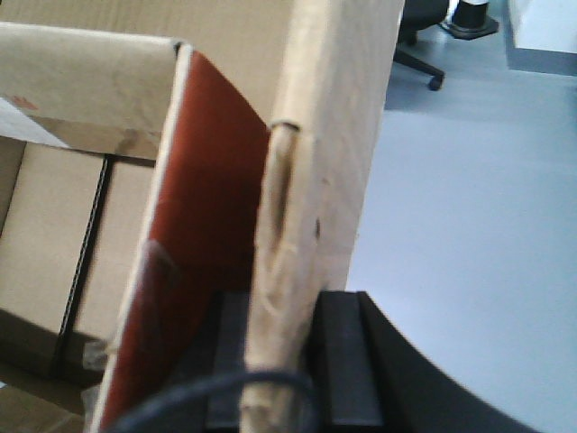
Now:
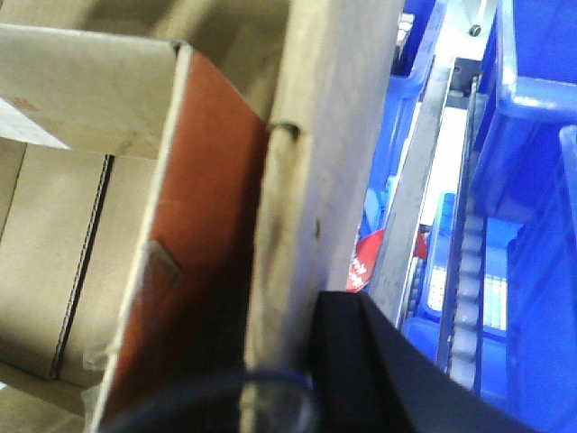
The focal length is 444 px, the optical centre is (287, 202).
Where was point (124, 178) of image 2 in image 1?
[124, 178]
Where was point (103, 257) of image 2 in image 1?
[102, 257]
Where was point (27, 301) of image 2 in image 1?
[25, 301]
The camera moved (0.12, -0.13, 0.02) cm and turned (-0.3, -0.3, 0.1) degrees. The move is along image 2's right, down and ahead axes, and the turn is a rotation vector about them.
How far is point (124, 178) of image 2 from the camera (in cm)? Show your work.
Match in image 1: (124, 178)
Lens distortion: small
Corrected for the turn = (124, 178) rotated by (0.3, 0.3, -0.1) degrees = (127, 176)
Parallax in x = 127 - 124 = 3 px, too small to triangulate
Depth by eye ≈ 29.4 cm
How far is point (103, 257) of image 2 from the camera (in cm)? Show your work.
Match in image 1: (102, 257)
Lens distortion: small
Corrected for the turn = (102, 257) rotated by (0.3, 0.3, -0.1) degrees = (105, 255)
Parallax in x = 105 - 103 = 2 px, too small to triangulate
Depth by eye ≈ 29.2 cm
